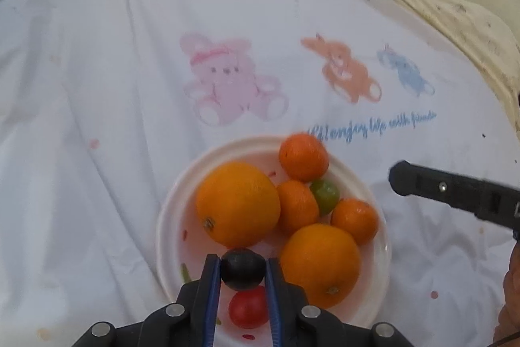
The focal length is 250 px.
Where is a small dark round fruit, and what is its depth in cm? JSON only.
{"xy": [242, 268], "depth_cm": 11.2}
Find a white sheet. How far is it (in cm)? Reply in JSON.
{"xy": [80, 146], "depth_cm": 18.8}
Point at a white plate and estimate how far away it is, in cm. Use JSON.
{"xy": [376, 202], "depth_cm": 20.6}
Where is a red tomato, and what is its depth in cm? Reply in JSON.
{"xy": [249, 306], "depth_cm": 15.6}
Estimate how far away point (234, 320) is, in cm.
15.5
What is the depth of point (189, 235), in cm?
18.5
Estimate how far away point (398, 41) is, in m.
0.371
